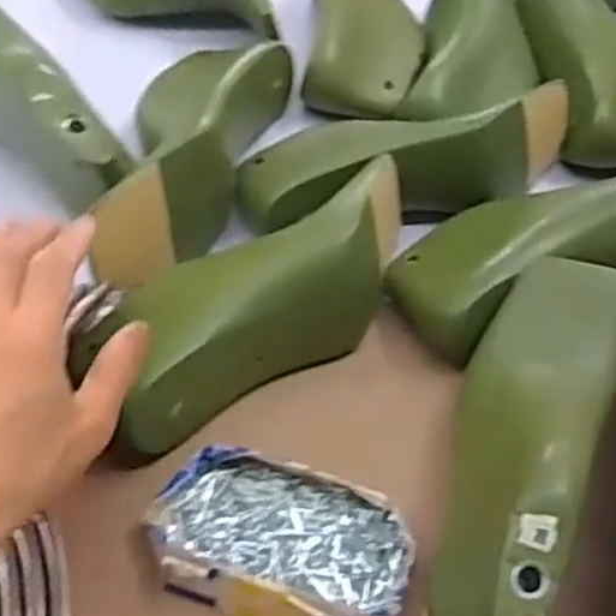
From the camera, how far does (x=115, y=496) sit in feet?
1.55

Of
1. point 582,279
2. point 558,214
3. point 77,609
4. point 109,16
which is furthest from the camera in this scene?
point 109,16

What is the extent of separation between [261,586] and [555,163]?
0.38 meters

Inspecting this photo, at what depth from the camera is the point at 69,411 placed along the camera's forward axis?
36.2 centimetres

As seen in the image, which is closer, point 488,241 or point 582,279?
point 582,279

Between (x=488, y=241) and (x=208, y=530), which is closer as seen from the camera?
(x=208, y=530)

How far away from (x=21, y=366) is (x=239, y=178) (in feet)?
0.92

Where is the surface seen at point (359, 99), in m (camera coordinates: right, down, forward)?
(0.037, -0.147, 0.624)

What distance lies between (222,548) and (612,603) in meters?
0.20

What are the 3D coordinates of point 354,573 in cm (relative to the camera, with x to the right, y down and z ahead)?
(2.4, 13.3, 43.1)

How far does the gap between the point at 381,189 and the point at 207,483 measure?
20.0cm

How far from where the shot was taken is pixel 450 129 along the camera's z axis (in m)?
0.55

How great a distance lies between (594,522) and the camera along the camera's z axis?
445 millimetres

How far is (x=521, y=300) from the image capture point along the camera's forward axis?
487 mm

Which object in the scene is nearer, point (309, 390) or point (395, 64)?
point (309, 390)

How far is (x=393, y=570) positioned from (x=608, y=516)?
11.5 centimetres

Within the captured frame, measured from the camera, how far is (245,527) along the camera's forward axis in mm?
452

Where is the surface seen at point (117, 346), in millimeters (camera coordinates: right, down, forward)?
(-85, 17, 393)

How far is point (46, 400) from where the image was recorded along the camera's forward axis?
1.165ft

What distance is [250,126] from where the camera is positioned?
2.049 feet

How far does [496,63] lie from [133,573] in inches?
16.71

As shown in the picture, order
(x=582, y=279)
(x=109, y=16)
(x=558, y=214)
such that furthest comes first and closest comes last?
(x=109, y=16), (x=558, y=214), (x=582, y=279)

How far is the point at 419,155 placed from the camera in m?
0.55
